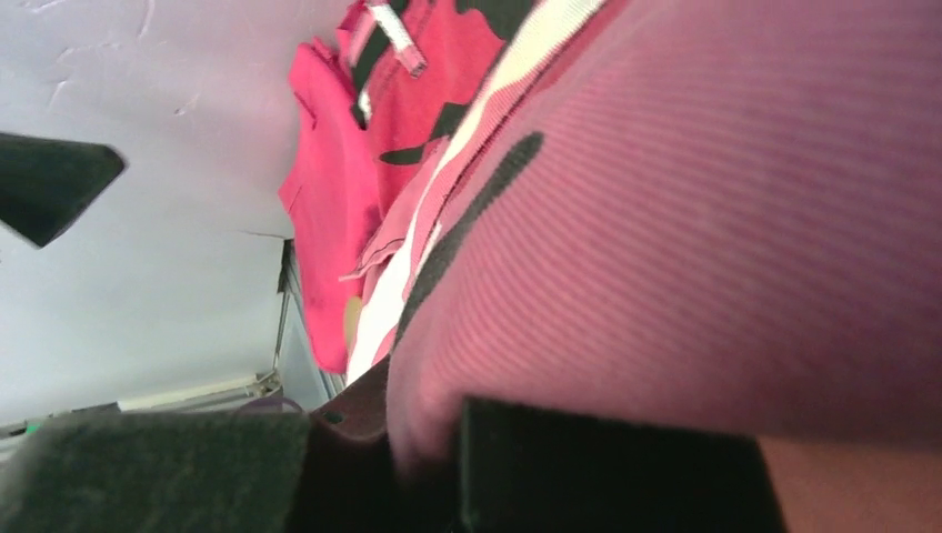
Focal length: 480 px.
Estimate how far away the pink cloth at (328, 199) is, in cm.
41.6
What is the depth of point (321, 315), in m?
0.41
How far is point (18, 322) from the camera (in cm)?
52.4
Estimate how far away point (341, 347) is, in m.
0.39
